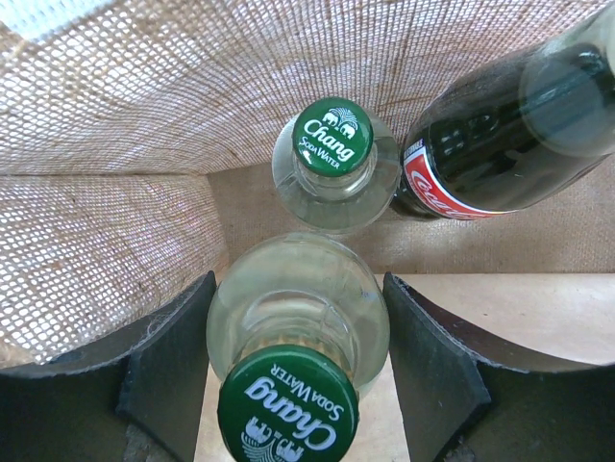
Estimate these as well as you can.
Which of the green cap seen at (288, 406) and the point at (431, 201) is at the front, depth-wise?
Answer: the green cap seen at (288, 406)
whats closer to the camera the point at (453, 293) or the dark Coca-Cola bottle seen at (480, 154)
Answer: the dark Coca-Cola bottle seen at (480, 154)
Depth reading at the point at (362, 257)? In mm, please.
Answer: approximately 284 mm
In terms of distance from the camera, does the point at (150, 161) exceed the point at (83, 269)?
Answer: yep
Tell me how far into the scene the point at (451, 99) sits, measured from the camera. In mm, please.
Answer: approximately 130 mm
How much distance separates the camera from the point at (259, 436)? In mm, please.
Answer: approximately 81 mm
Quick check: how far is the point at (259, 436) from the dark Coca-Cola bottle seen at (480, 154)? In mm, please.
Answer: approximately 100 mm
